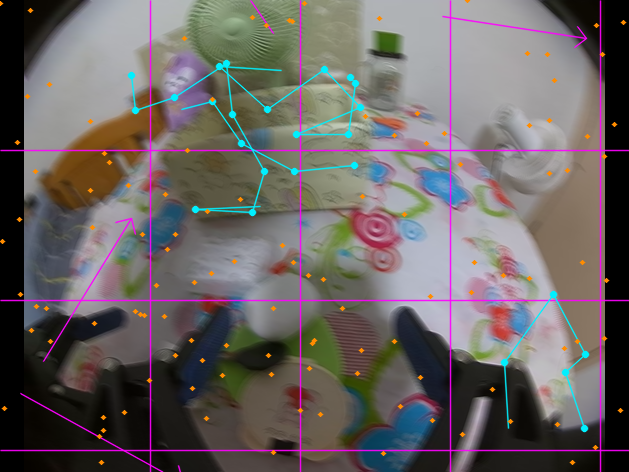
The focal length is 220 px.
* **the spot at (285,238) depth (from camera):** 219 mm
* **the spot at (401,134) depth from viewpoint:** 336 mm
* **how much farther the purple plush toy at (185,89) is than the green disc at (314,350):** 210 mm
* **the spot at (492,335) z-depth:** 143 mm
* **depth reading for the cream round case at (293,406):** 119 mm
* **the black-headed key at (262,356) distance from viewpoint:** 136 mm
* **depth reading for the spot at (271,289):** 161 mm
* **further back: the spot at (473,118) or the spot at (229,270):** the spot at (473,118)
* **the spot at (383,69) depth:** 325 mm
